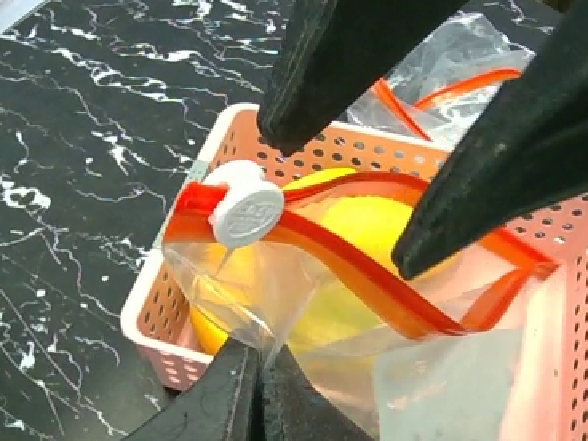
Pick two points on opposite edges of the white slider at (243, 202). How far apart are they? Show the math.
Physical size ~ 1.6 cm
Endpoints: (229, 164), (258, 240)
Apparent size = sqrt((258 - 229)**2 + (240 - 164)**2) = 81 px
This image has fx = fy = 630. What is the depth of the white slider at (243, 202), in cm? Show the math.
Depth = focal length * physical size / apparent size = 630 * 1.6 / 81 = 12.4 cm
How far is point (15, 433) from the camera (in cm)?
41.0
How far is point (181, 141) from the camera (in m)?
0.559
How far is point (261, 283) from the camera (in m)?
0.130
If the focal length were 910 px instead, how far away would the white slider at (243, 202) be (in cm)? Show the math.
Depth = focal length * physical size / apparent size = 910 * 1.6 / 81 = 18.0 cm
